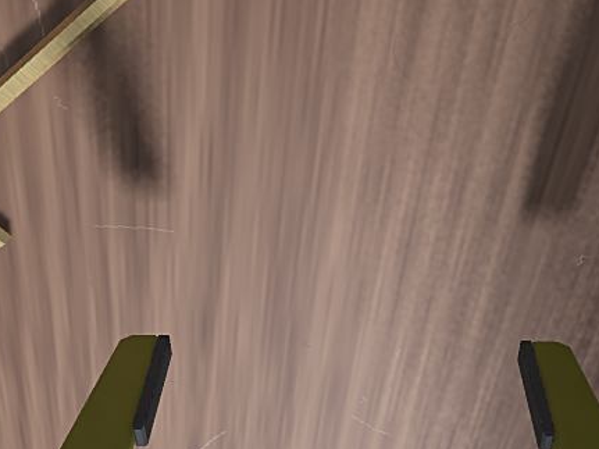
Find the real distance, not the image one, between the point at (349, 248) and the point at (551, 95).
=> Around 1.8 inches.
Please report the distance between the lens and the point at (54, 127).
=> About 5.6 inches.
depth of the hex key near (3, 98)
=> 5.4 inches or so.
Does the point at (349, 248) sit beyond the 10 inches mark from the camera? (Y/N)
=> N
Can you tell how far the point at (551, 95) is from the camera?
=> About 5.1 inches from the camera.
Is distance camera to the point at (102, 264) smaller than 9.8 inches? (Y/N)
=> Y
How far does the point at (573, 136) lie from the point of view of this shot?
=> About 5.3 inches from the camera.
